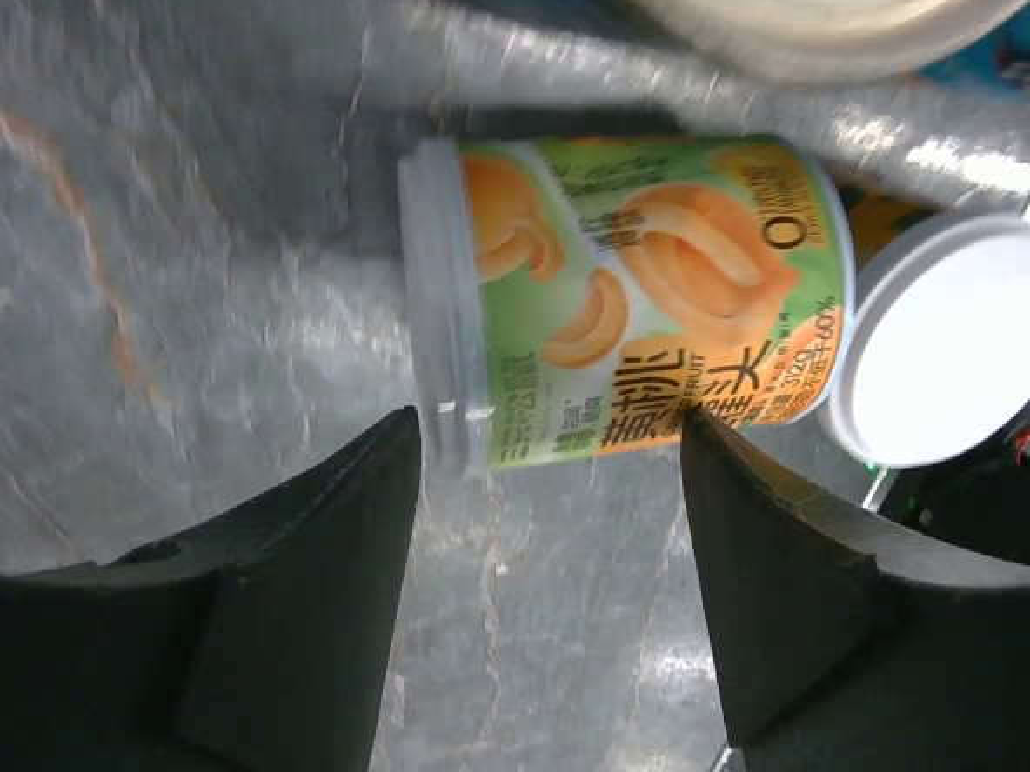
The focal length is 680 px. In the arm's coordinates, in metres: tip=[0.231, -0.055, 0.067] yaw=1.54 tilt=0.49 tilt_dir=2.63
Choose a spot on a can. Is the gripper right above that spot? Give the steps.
Can: pixel (604, 286)
Going straight down, the gripper lands at: (548, 433)
Offset right in the picture ≈ 0.008 m
Offset up in the picture ≈ 0.037 m
Picture right, in the arm's axes = (cos(yaw), sin(yaw)) = (cos(1.54), sin(1.54)) = (0.031, 1.000)
Picture up, in the arm's axes = (-sin(yaw), cos(yaw)) = (-1.000, 0.031)
Move = offset right × picture right + offset up × picture up = 0.008 × (0.031, 1.000) + 0.037 × (-1.000, 0.031) = (-0.037, 0.009) m
New position = tip + move = (0.231, -0.055) + (-0.037, 0.009) = (0.194, -0.046) m
Distance to move = √((-0.037)² + 0.009²) = 0.038 m
Lined up (within 0.02 m)? 0.038 ≥ 0.02, so no
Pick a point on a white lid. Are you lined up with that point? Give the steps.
White lid: pixel (968, 298)
Going straight down, the gripper lands at: (548, 433)
Offset right in the picture ≈ 0.092 m
Offset up in the picture ≈ 0.028 m
Picture right, in the arm's axes = (cos(yaw), sin(yaw)) = (cos(1.54), sin(1.54)) = (0.031, 1.000)
Picture up, in the arm's axes = (-sin(yaw), cos(yaw)) = (-1.000, 0.031)
Move = offset right × picture right + offset up × picture up = 0.092 × (0.031, 1.000) + 0.028 × (-1.000, 0.031) = (-0.025, 0.093) m
New position = tip + move = (0.231, -0.055) + (-0.025, 0.093) = (0.206, 0.038) m
Distance to move = √((-0.025)² + 0.093²) = 0.096 m
Lined up (within 0.02 m)? 0.096 ≥ 0.02, so no
